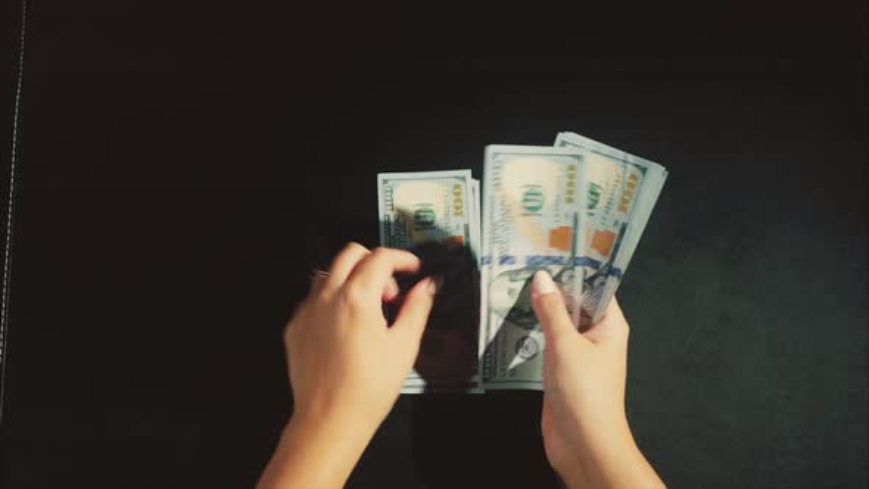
Q: What's the depth of the hundred dollar bill seen at (525, 249) in this frame? Use inches.
A: 14.9 inches
Q: depth of the spot at pixel (114, 46)
Use inches.
A: 16.7 inches
Q: Estimate how far from the lens the spot at pixel (424, 180) is. Use inches.
A: 15.6 inches
Q: The spot at pixel (773, 265) — depth? Use inches.
A: 15.9 inches
Q: Need depth of the spot at pixel (831, 420) from the camera. Use inches.
A: 15.6 inches
Q: How far apart, point to point, are the hundred dollar bill seen at (525, 249) and the spot at pixel (831, 420)? Use inches.
A: 9.3 inches
